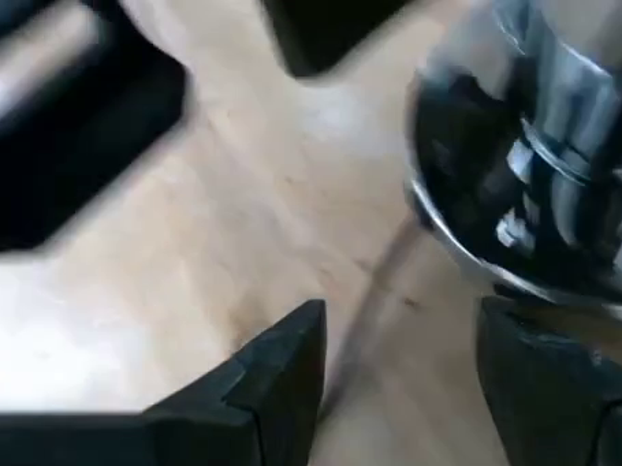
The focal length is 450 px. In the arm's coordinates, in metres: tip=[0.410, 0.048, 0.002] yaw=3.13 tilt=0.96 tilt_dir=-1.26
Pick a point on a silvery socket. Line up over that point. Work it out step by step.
Silvery socket: at (607, 178)
Where the gripper would land: (418, 334)
Error right in the image ≈ 0.050 m
Error up in the image ≈ 0.020 m
Image right, in the arm's axes = (cos(yaw), sin(yaw)) = (cos(3.13), sin(3.13)) = (-1.000, 0.012)
Image up, in the arm's axes = (-sin(yaw), cos(yaw)) = (-0.012, -1.000)
Move = error right × image right + error up × image up = 0.050 × (-1.000, 0.012) + 0.020 × (-0.012, -1.000) = (-0.050, -0.019) m
Target = tip + move = (0.410, 0.048) + (-0.050, -0.019) = (0.360, 0.029) m
Distance to move = √((-0.050)² + (-0.019)²) = 0.053 m
Lined up already (within 0.02 m)? 0.053 ≥ 0.02, so no
